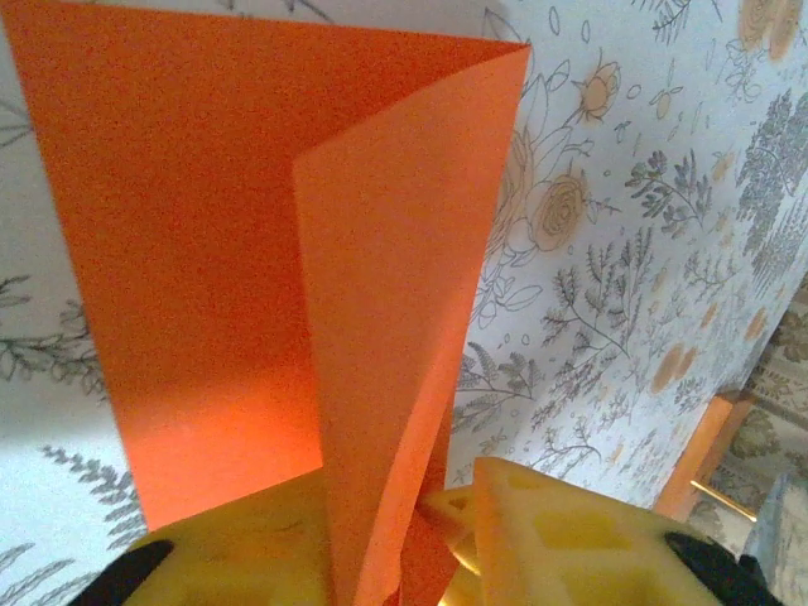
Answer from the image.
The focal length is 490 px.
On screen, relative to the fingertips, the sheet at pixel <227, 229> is higher.
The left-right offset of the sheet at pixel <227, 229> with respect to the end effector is 3.5 cm left.
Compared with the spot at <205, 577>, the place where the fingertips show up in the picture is higher.
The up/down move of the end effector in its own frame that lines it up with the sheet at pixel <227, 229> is 4.5 cm up.
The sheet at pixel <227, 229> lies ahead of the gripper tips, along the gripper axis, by 1.8 cm.
